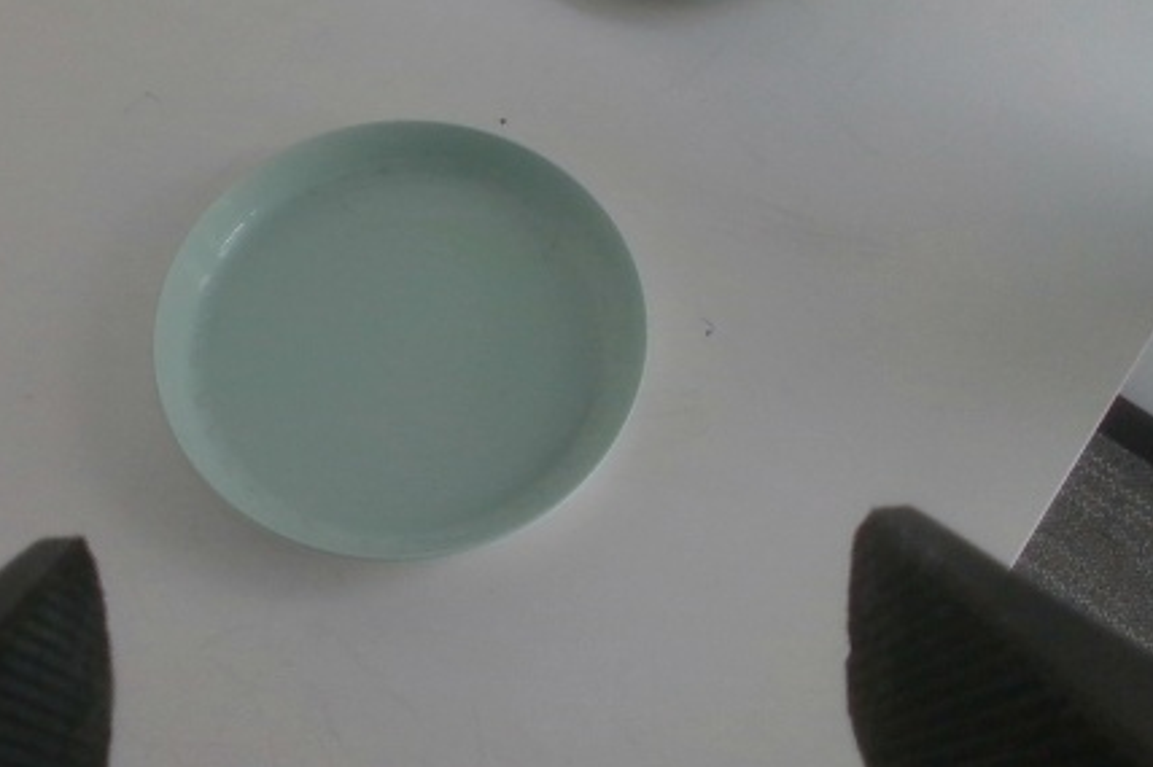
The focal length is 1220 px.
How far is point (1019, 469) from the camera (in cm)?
45.1
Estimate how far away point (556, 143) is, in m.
0.543
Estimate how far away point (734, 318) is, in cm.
48.9
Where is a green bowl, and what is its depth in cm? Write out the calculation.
Pixel: (402, 318)
Endpoints: (157, 318), (642, 362)
Size in the image = √((642 − 157)² + (362 − 318)²) = 487 px
Real size ≈ 18.4 cm
Depth = focal length × real size / size in the image = 1220 × 18.4 / 487 = 46.1 cm
